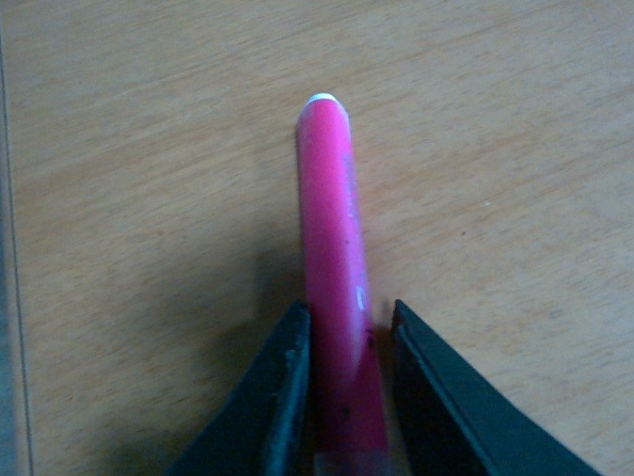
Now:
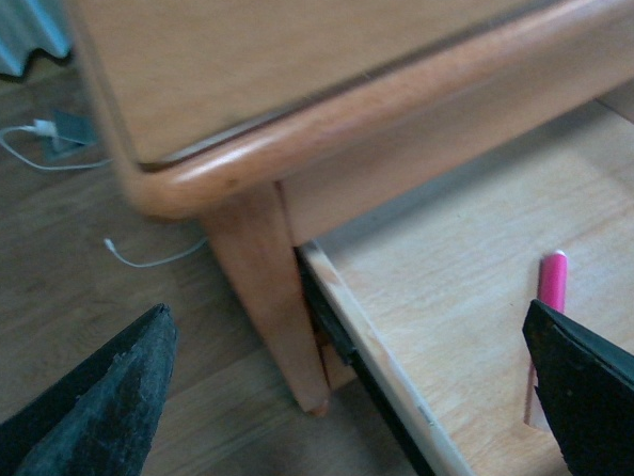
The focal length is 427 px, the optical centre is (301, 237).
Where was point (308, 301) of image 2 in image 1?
out of view
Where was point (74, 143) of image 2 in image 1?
hidden
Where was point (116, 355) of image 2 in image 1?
on the gripper
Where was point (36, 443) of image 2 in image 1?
on the gripper
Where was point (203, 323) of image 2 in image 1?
hidden
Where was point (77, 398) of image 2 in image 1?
on the gripper
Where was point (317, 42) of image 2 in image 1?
hidden
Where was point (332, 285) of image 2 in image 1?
out of view
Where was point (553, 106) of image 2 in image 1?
out of view
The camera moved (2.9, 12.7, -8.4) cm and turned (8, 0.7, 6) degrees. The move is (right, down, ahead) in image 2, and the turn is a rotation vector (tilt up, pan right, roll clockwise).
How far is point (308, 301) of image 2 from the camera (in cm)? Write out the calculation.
Match in image 1: out of view, so can't triangulate
Depth by eye ≈ 28.9 cm
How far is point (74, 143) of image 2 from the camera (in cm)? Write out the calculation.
Match in image 1: hidden, so can't triangulate
Depth by eye ≈ 99.8 cm
